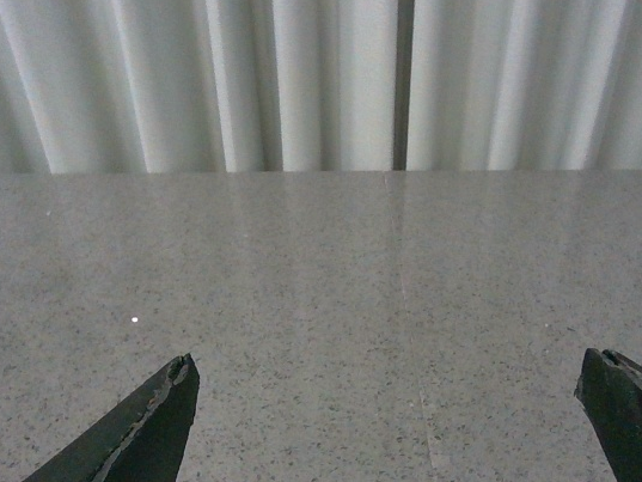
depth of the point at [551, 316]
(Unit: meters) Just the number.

0.379

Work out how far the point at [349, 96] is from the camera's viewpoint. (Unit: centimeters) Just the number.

67.6

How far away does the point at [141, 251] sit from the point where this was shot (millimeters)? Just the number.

491

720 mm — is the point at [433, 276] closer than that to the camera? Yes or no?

yes

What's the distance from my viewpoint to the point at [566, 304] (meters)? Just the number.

0.392

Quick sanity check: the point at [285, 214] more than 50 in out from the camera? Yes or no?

no

